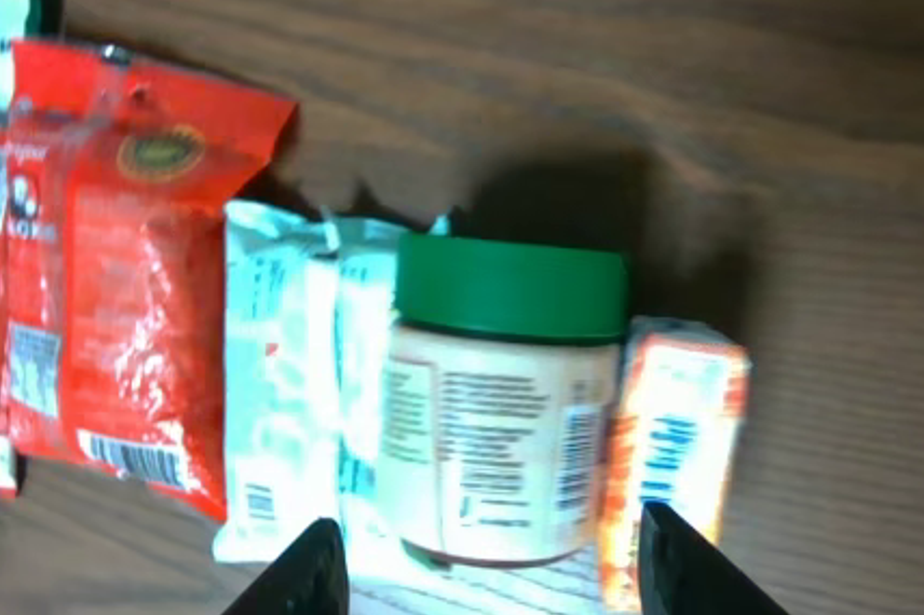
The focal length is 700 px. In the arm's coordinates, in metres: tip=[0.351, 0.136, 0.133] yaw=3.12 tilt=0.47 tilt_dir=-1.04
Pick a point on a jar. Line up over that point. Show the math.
Jar: at (504, 361)
Where the gripper would land: (559, 448)
Offset right in the picture ≈ -0.013 m
Offset up in the picture ≈ 0.022 m
Picture right, in the arm's axes = (cos(yaw), sin(yaw)) = (cos(3.12), sin(3.12)) = (-1.000, 0.022)
Picture up, in the arm's axes = (-sin(yaw), cos(yaw)) = (-0.022, -1.000)
Move = offset right × picture right + offset up × picture up = -0.013 × (-1.000, 0.022) + 0.022 × (-0.022, -1.000) = (0.013, -0.022) m
Goal = tip + move = (0.351, 0.136) + (0.013, -0.022) = (0.364, 0.114) m
Length of the move = √(0.013² + (-0.022)²) = 0.026 m
Lined up already (within 0.02 m)? 0.026 ≥ 0.02, so no
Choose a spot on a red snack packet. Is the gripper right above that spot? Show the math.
Red snack packet: at (143, 137)
Where the gripper would land: (559, 448)
Offset right in the picture ≈ -0.155 m
Offset up in the picture ≈ 0.092 m
Picture right, in the arm's axes = (cos(yaw), sin(yaw)) = (cos(3.12), sin(3.12)) = (-1.000, 0.022)
Picture up, in the arm's axes = (-sin(yaw), cos(yaw)) = (-0.022, -1.000)
Move = offset right × picture right + offset up × picture up = -0.155 × (-1.000, 0.022) + 0.092 × (-0.022, -1.000) = (0.153, -0.095) m
Goal = tip + move = (0.351, 0.136) + (0.153, -0.095) = (0.504, 0.041) m
Length of the move = √(0.153² + (-0.095)²) = 0.180 m
Lined up (within 0.02 m)? 0.180 ≥ 0.02, so no
